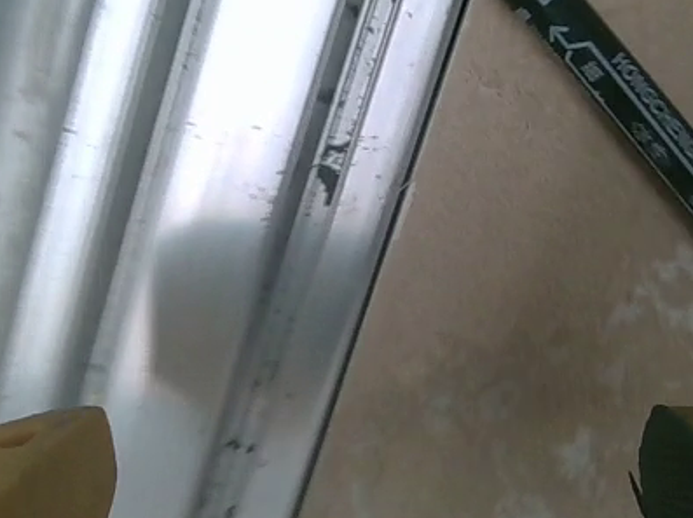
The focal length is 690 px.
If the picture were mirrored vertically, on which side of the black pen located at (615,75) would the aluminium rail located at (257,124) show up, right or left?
Left
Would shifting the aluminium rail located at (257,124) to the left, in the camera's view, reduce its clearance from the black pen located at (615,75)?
No
